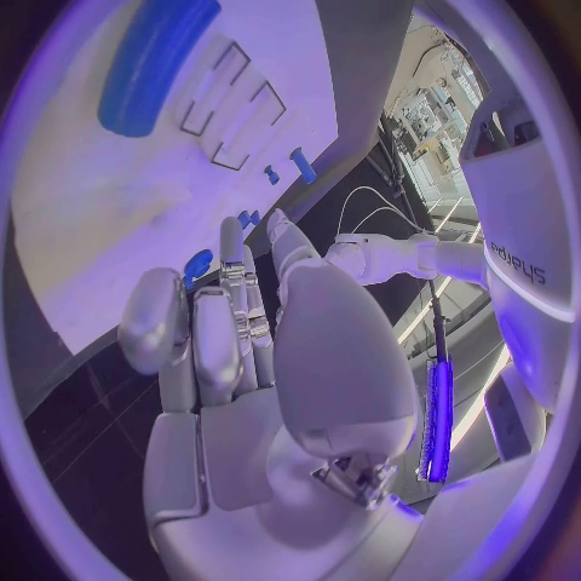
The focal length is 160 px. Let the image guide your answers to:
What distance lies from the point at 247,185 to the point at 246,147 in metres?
0.085

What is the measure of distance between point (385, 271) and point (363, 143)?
321 mm

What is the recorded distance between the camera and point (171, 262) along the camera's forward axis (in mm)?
211

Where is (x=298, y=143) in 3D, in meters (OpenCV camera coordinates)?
(0.019, -0.168, 0.198)

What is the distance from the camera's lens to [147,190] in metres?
0.096

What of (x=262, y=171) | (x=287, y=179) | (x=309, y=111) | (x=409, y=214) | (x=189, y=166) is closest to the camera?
(x=189, y=166)

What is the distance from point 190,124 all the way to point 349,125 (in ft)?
1.000

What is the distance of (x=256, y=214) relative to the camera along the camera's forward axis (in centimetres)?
28.9

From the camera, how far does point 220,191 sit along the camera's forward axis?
0.582 ft

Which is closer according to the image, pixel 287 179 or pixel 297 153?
pixel 297 153

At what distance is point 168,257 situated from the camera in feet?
0.643

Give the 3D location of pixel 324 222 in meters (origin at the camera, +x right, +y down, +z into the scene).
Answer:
(0.188, -0.254, 0.727)

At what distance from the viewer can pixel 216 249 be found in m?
0.315

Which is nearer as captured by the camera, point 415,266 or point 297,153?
point 297,153

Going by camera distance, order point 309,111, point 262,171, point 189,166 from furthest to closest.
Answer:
point 262,171 > point 309,111 > point 189,166

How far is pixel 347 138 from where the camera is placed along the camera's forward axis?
0.295m

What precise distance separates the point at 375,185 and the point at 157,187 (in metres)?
0.788

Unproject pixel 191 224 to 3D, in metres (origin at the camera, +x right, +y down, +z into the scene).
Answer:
(-0.121, -0.068, 0.186)

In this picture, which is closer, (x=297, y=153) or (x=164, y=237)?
(x=164, y=237)

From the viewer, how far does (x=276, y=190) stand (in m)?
0.291

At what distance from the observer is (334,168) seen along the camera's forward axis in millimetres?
436

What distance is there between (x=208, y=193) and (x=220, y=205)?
0.123 feet

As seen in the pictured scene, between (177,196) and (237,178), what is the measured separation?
7.8cm
